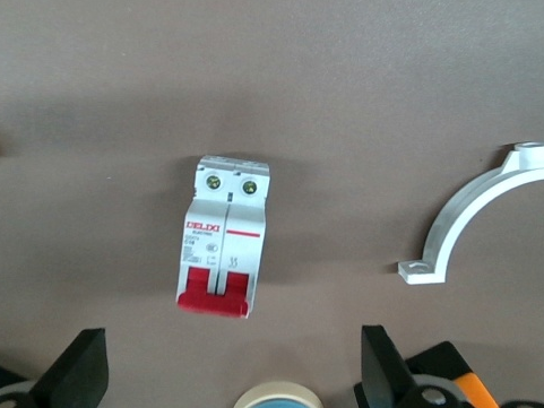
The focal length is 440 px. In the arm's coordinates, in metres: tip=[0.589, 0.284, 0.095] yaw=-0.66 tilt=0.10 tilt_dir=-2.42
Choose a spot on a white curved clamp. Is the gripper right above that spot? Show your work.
White curved clamp: pixel (535, 163)
Going straight down, the gripper lands at: (239, 289)
Offset right in the image ≈ 0.161 m
Offset up in the image ≈ 0.047 m
Image right, in the arm's axes = (cos(yaw), sin(yaw)) = (cos(-0.66), sin(-0.66)) = (0.790, -0.613)
Image up, in the arm's axes = (-sin(yaw), cos(yaw)) = (0.613, 0.790)
Move = offset right × image right + offset up × image up = 0.161 × (0.790, -0.613) + 0.047 × (0.613, 0.790) = (0.156, -0.062) m
Goal = tip + move = (0.589, 0.284) + (0.156, -0.062) = (0.745, 0.222) m
Distance to move = √(0.156² + (-0.062)²) = 0.168 m
Lined up (within 0.02 m)? 0.168 ≥ 0.02, so no
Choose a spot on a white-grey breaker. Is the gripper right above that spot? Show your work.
White-grey breaker: pixel (224, 235)
Going straight down, the gripper lands at: (239, 289)
Offset right in the image ≈ -0.007 m
Offset up in the image ≈ 0.025 m
Image right, in the arm's axes = (cos(yaw), sin(yaw)) = (cos(-0.66), sin(-0.66)) = (0.790, -0.613)
Image up, in the arm's axes = (-sin(yaw), cos(yaw)) = (0.613, 0.790)
Move = offset right × image right + offset up × image up = -0.007 × (0.790, -0.613) + 0.025 × (0.613, 0.790) = (0.010, 0.024) m
Goal = tip + move = (0.589, 0.284) + (0.010, 0.024) = (0.599, 0.308) m
Distance to move = √(0.010² + 0.024²) = 0.026 m
Lined up (within 0.02 m)? 0.026 ≥ 0.02, so no
